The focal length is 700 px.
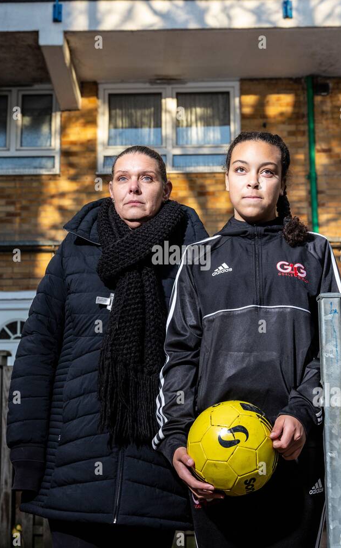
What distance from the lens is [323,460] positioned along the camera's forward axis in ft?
7.85

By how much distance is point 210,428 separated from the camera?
85.6 inches

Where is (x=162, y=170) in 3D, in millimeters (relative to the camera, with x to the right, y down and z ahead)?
(-33, -444, 2990)

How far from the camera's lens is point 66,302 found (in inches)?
112

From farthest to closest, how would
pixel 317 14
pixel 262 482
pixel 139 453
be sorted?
pixel 317 14, pixel 139 453, pixel 262 482

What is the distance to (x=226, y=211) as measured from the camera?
1031 cm

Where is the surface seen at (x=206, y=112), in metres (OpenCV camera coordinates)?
(0.56, -2.48, 10.77)

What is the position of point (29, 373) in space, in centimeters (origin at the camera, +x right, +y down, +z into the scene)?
(-55, 39, 272)

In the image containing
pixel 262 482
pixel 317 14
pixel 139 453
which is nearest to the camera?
pixel 262 482

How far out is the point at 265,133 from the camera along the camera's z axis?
2.72m

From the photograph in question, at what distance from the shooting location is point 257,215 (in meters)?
2.57

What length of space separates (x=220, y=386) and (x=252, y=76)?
9045 millimetres

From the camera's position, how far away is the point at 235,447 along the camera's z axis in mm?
2101

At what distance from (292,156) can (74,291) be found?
8.10 m

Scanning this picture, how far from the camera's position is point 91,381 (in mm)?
2675

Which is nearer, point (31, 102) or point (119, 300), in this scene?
point (119, 300)

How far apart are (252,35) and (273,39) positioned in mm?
315

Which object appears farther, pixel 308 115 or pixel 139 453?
pixel 308 115

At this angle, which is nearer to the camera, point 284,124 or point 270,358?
point 270,358

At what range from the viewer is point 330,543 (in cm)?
222

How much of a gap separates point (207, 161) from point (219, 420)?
867 centimetres

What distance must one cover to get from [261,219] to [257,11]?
7.78m

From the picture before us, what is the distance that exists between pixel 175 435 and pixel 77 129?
883 centimetres
